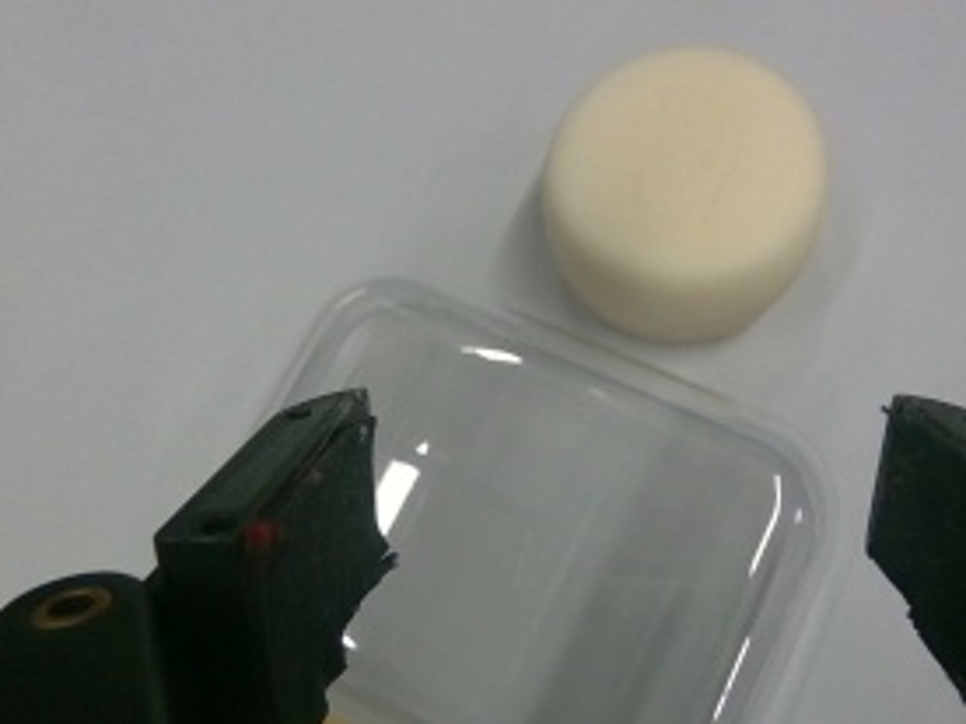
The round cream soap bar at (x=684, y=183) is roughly 61 millimeters across.
